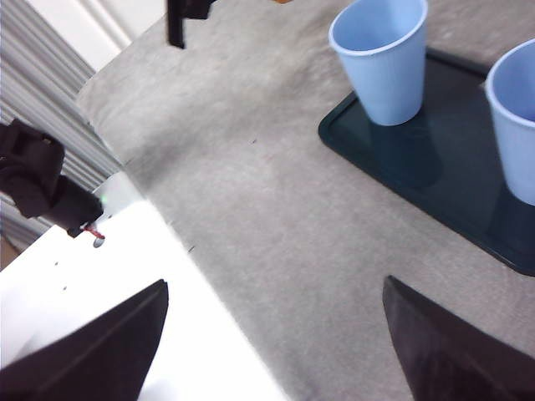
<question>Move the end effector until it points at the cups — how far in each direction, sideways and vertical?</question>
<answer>8.7 cm right / 7.1 cm up</answer>
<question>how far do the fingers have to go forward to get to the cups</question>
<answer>Around 22.7 cm</answer>
